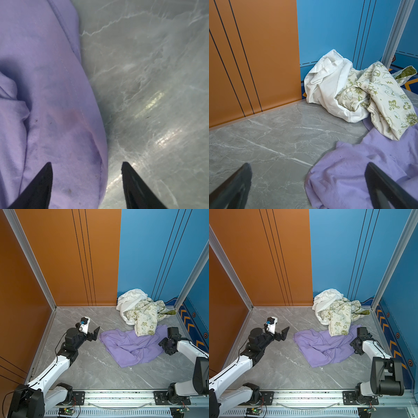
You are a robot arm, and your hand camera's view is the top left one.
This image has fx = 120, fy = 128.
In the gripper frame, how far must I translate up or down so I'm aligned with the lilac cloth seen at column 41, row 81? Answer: Up: 4.8 cm
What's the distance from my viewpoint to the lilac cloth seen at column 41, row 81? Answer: Roughly 12.8 cm
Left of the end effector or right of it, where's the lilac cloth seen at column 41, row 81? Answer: Left
